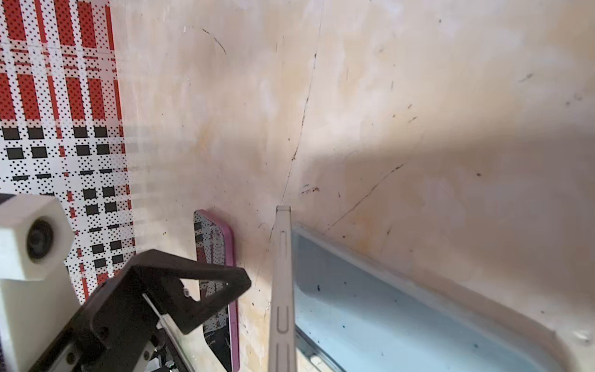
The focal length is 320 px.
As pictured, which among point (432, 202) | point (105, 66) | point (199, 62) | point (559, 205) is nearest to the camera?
point (559, 205)

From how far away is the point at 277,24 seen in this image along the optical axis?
7.83 inches

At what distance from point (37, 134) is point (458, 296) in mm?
677

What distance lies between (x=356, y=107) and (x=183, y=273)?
148 millimetres

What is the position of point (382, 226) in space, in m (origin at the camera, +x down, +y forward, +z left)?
(0.018, 0.153, -0.039)

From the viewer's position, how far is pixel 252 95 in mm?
229

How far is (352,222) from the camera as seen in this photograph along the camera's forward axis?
16.7 centimetres

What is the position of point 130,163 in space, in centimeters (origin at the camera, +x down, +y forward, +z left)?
(-3.6, 56.1, 29.9)

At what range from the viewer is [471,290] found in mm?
123

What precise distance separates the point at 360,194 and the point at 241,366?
0.22 m

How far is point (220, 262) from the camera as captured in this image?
277 millimetres

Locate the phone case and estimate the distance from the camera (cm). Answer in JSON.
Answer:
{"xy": [407, 336], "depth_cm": 14.5}

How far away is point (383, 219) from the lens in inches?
5.98

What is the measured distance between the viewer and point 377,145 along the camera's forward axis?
0.15 meters

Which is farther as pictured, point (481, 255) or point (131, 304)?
point (131, 304)

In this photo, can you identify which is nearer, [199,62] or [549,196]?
[549,196]

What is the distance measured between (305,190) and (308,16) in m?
0.09

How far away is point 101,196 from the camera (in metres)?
0.62
